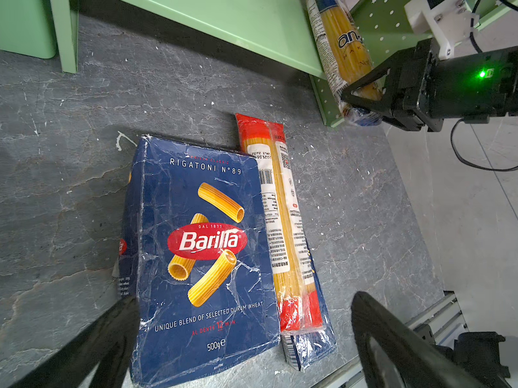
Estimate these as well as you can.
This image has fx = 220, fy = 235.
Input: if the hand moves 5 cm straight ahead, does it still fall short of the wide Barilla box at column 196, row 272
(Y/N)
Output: Y
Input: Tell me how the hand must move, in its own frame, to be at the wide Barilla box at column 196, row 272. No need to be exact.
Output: 5 cm to the left, 8 cm down, 9 cm forward
